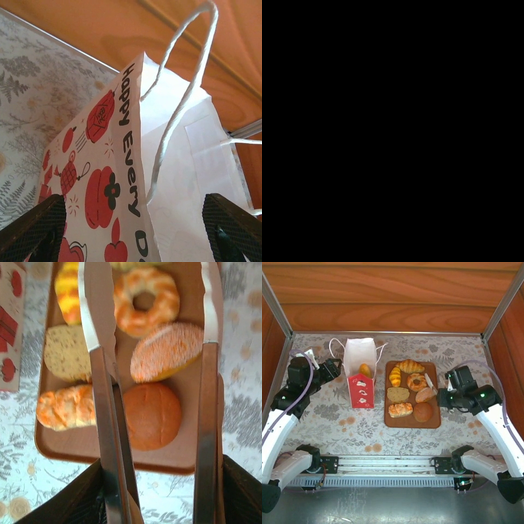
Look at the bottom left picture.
**Would you say the oval roll near 165,352 is less than 4.2 in from the gripper's fingertips? Return a boolean.**
false

**As the gripper's camera sees it, which way, up or down, to aim at the tray near 168,467?**
down

**remaining TCP advance to the tray near 168,467? Measure in inches.**
around 6.1 in

**Which way should I jog the tool to line it up with the tray near 168,467, left or right?**
right

